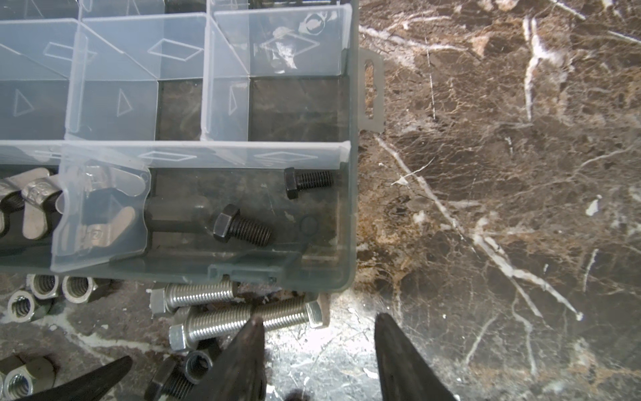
What is the depth value of the spot at pixel (330,361)? No need to be exact. Spell it out. Answer: sixteen centimetres
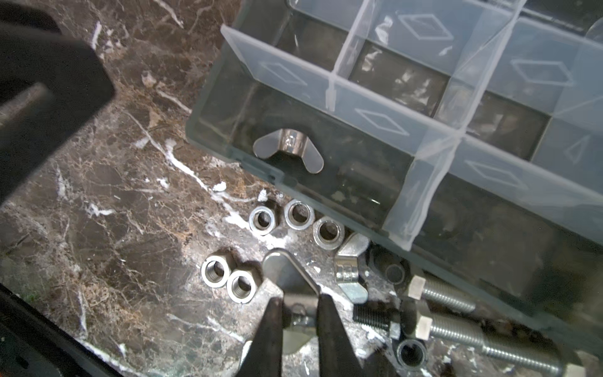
What is the depth value of the spot at pixel (392,232)? No need to be exact. Spell it out. Answer: thirteen centimetres
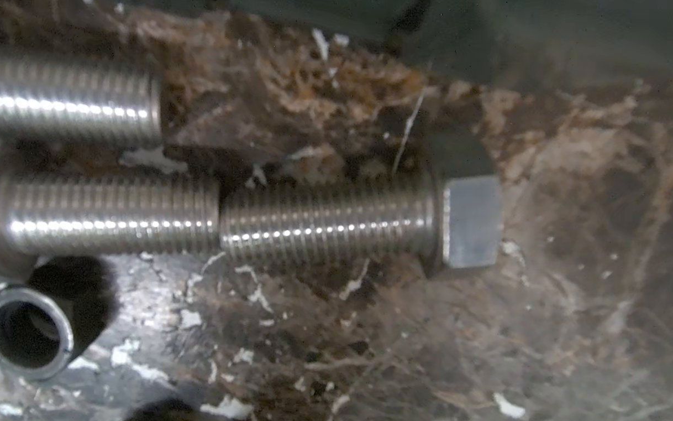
What is the depth value of the spot at pixel (120,346)? No need to be exact. Spell it out. Answer: eight centimetres
